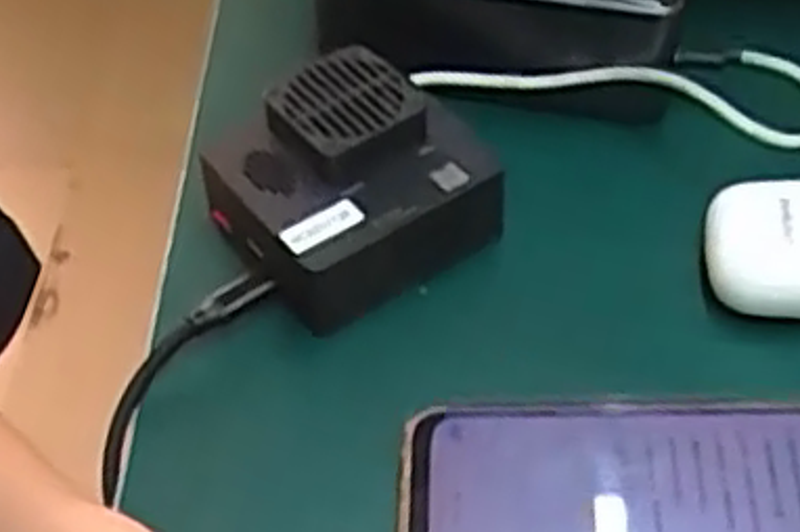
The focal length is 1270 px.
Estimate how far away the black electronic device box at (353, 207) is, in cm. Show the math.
Opposite edges: (268, 91), (437, 274)
Real size ≈ 8.0 cm
Size in the image = √((437 - 268)² + (274 - 91)²) = 249 px
Distance = focal length × real size / size in the image = 1270 × 8.0 / 249 = 40.8 cm
